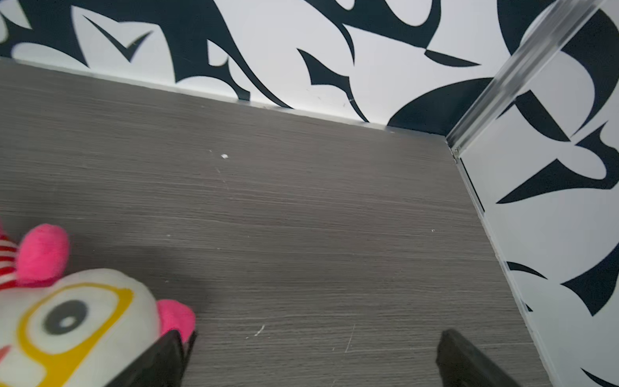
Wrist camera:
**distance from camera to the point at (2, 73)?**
Somewhere near 37.0 centimetres.

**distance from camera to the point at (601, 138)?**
Somewhere near 33.3 centimetres.

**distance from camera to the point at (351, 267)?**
Somewhere near 31.2 centimetres.

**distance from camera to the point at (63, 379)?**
Somewhere near 15.0 centimetres.

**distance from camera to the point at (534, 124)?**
Somewhere near 41.8 centimetres.

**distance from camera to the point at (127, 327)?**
Somewhere near 17.9 centimetres.

